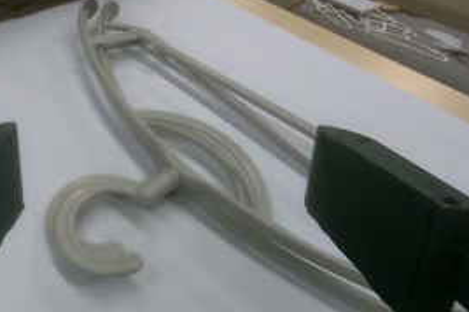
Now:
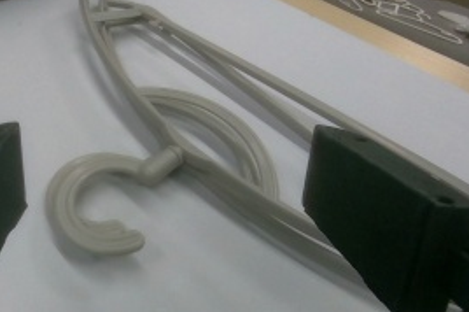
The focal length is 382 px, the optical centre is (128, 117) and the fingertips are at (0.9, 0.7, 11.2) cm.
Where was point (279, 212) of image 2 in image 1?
[272, 233]
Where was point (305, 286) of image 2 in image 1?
[299, 306]
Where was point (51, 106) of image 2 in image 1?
[50, 127]
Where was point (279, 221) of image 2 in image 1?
[272, 243]
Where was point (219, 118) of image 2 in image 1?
[215, 141]
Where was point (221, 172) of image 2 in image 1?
[216, 194]
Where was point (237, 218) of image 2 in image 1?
[232, 239]
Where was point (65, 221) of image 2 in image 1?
[65, 242]
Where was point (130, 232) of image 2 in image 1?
[128, 253]
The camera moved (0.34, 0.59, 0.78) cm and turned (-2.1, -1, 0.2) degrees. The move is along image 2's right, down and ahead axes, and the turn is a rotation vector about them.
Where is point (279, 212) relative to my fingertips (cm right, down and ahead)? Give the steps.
In image 1: (272, 233)
Lens distortion: small
With the camera's turn undone = (272, 233) rotated by (2.1, 1, -0.2) degrees = (279, 218)
Parallax in y = 218 - 212 = 6 px, too small to triangulate
Depth ≈ 20.8 cm
Right of the camera = (x - centre x) × depth / focal length = (279 - 128) × 20.8 / 382 = 8.2 cm
Down from the camera = (y - centre y) × depth / focal length = (212 - 117) × 20.8 / 382 = 5.2 cm
From the fingertips = (right, down, depth) - fingertips = (8.2, 5.2, 20.8) - (0.9, 0.7, 11.2) = (7.3, 4.5, 9.6) cm
Would closing now pinch that exact spot? no
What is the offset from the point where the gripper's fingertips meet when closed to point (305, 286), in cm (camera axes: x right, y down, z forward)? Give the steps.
In image 1: (299, 306)
Lens distortion: small
With the camera's turn undone = (299, 306) rotated by (2.1, 1, -0.2) degrees = (305, 290)
Parallax in y = 290 - 286 = 4 px, too small to triangulate
Depth ≈ 19.7 cm
Right of the camera = (x - centre x) × depth / focal length = (305 - 128) × 19.7 / 382 = 9.1 cm
Down from the camera = (y - centre y) × depth / focal length = (286 - 117) × 19.7 / 382 = 8.7 cm
From the fingertips = (right, down, depth) - fingertips = (9.1, 8.7, 19.7) - (0.9, 0.7, 11.2) = (8.2, 8.0, 8.5) cm
Would closing now pinch that exact spot? no
